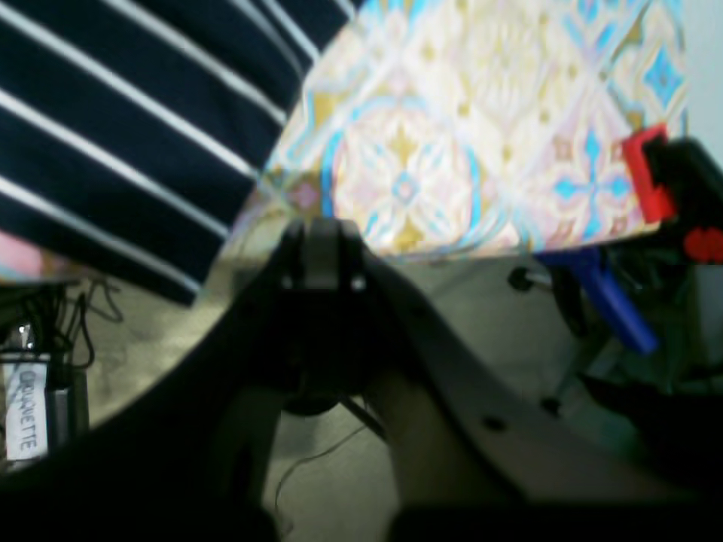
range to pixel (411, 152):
7.9 inches
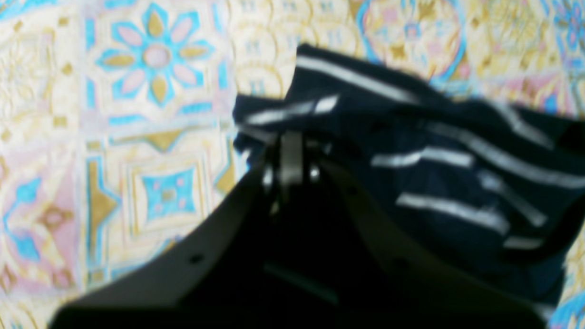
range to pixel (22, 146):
5.8 inches
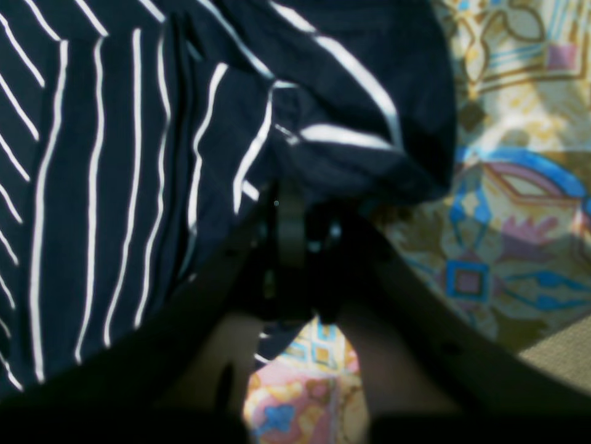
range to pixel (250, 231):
3.6 inches
